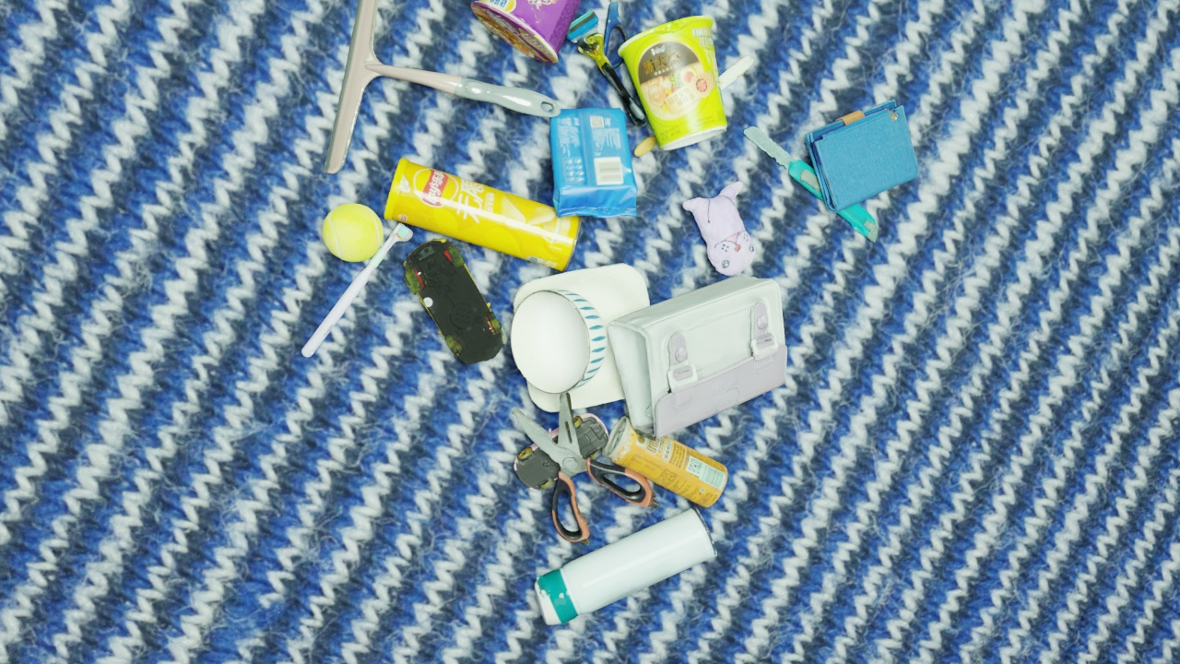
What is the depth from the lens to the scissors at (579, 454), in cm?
99.9
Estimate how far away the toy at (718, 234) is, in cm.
102.7
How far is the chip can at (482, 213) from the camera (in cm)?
96.2
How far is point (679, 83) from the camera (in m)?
0.902
